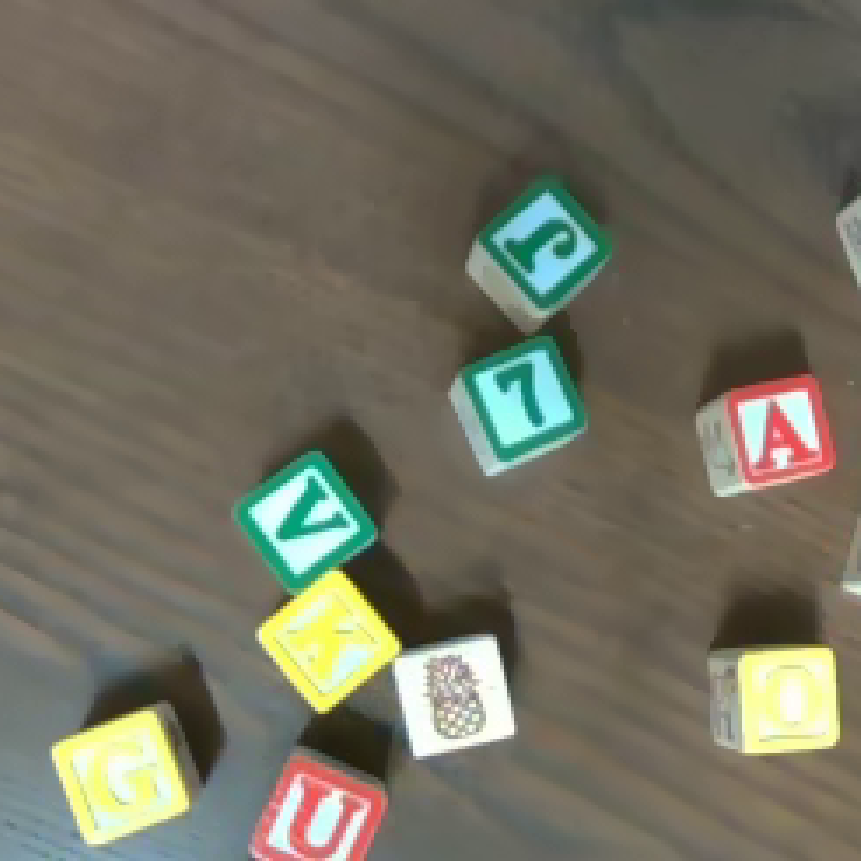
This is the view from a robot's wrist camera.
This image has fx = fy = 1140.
> I need the width of the yellow-faced cube at column 771, row 680. (in cm)
3.7 cm
> What's the depth of the yellow-faced cube at column 771, row 680 in this frame (cm)?
33.7 cm
> Report the depth value at the yellow cube at column 327, row 635. (in cm)
32.0 cm
